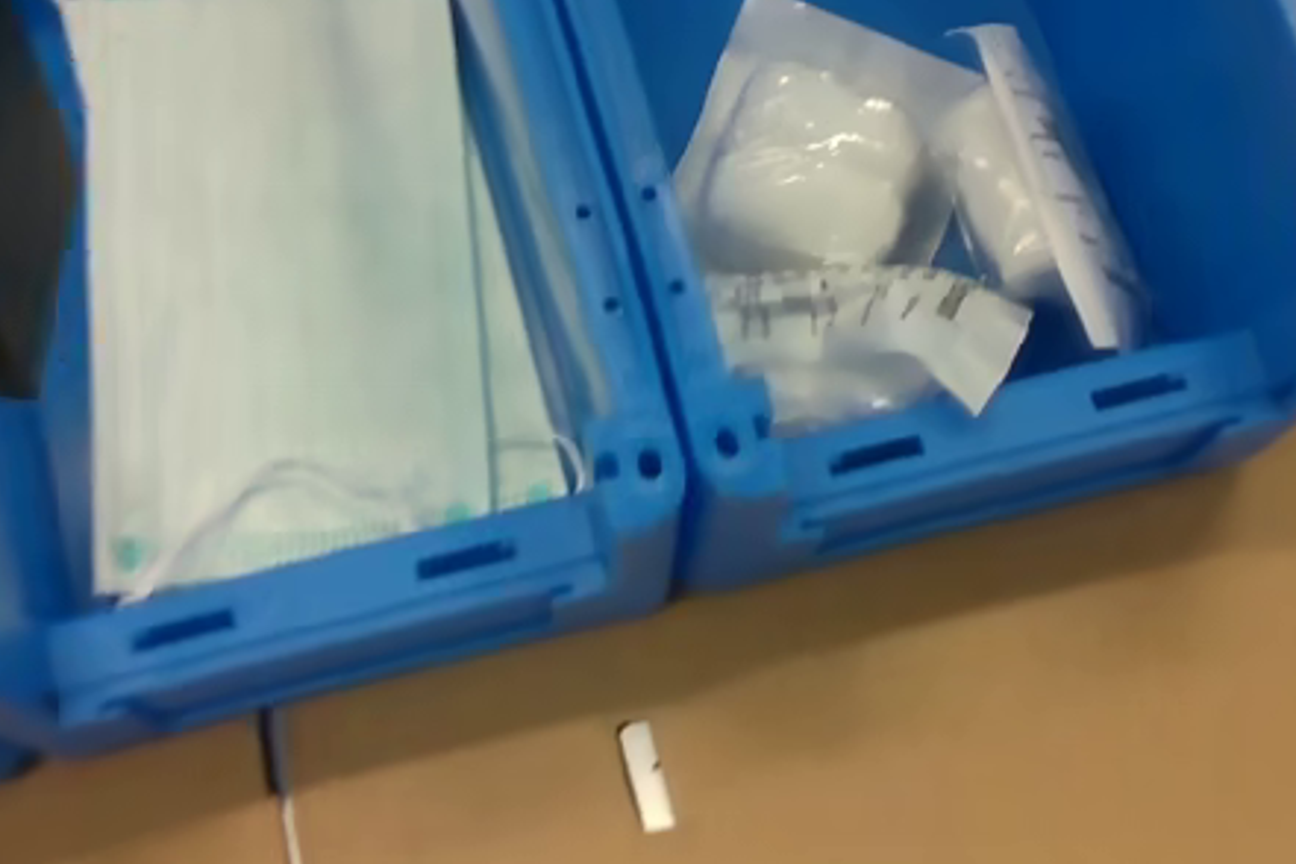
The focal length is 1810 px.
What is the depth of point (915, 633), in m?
0.433
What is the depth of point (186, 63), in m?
0.467
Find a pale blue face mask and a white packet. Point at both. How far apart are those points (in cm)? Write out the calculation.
Pale blue face mask: pixel (307, 330), depth ≈ 44.2 cm
White packet: pixel (847, 345), depth ≈ 41.2 cm
Gap in the image plane ≈ 12.8 cm
Depth gap = 44.2 − 41.2 = 3.0 cm
Distance = √(gap in the image plane² + depth gap²) = √(12.8² + 3.0²) = 13.1 cm
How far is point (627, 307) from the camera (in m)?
0.340
